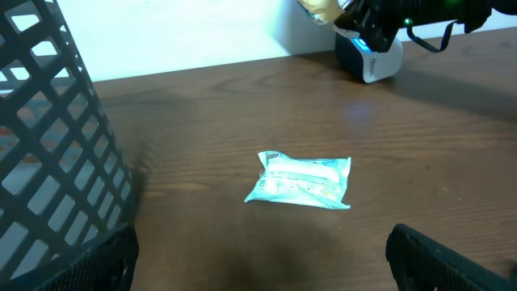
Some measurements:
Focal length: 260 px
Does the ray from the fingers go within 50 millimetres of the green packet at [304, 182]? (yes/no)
No.
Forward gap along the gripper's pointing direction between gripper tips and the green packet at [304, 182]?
About 19.6 centimetres along the axis.
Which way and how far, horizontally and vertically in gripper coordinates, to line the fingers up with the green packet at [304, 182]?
The gripper should go 5.2 centimetres right and 10.8 centimetres down.
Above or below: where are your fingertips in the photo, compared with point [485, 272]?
In the photo, the fingertips are above point [485, 272].
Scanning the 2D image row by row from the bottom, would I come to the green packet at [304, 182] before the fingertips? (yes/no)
No.
